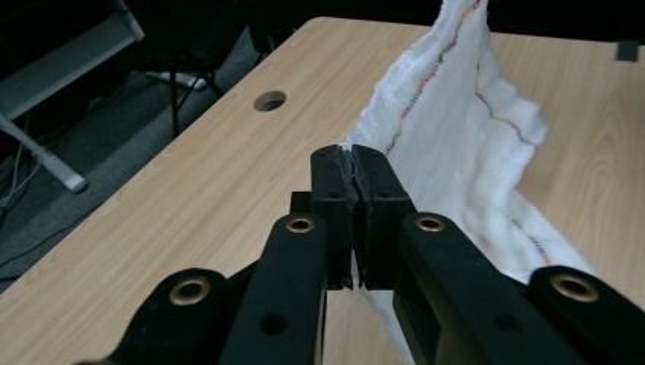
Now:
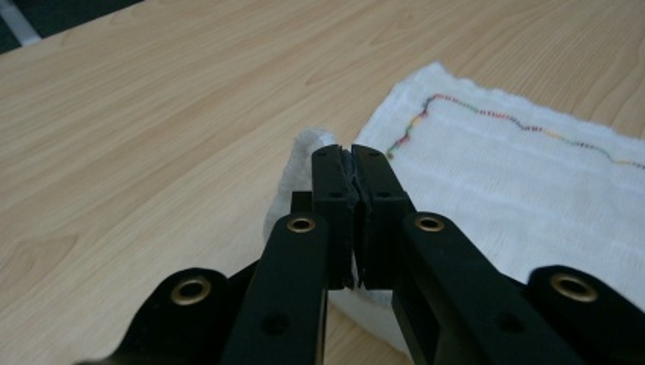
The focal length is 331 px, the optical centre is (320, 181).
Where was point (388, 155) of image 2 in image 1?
hidden
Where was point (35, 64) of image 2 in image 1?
[108, 219]
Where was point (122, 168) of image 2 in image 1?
[173, 268]
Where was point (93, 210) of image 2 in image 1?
hidden
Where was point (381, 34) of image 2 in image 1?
[312, 128]
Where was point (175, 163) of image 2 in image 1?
[202, 256]
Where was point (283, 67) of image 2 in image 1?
[254, 173]
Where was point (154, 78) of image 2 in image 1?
[177, 206]
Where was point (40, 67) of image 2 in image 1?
[110, 220]
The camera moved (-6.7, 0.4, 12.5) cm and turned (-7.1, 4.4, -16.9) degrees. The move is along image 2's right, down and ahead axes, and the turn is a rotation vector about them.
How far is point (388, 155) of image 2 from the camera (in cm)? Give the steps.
In image 1: hidden, so can't triangulate
Depth: about 21.1 cm
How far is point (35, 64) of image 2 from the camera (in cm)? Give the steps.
In image 1: (108, 219)
Lens distortion: small
With the camera's turn undone = (108, 219) rotated by (7.1, -4.4, 16.9) degrees = (73, 108)
Parallax in y = 108 - 64 = 44 px
Pixels from centre = 108 - 181 = -73 px
Depth = (focal length * move down - pixels from centre * move ahead) / parallax = (331 * 0.4 - (-73) * 12.5) / 44 = (132.4 - (-912.5)) / 44 = 1044.9 / 44 = 23.7 cm
